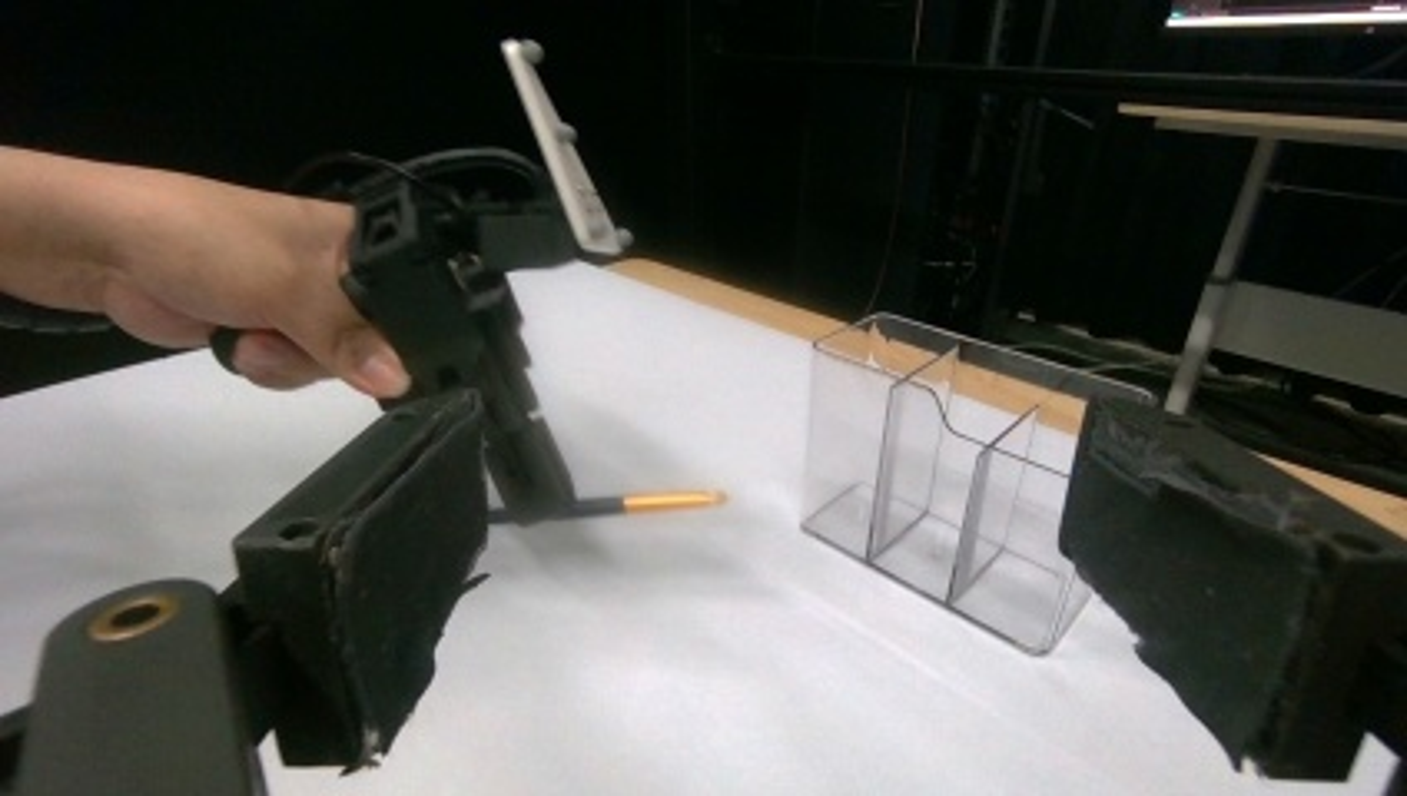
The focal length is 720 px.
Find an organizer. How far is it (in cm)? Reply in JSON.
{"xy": [910, 439], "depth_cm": 30.4}
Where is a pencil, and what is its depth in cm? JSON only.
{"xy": [652, 502], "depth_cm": 31.1}
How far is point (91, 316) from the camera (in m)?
0.288
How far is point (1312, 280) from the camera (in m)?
1.703
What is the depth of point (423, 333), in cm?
25.4
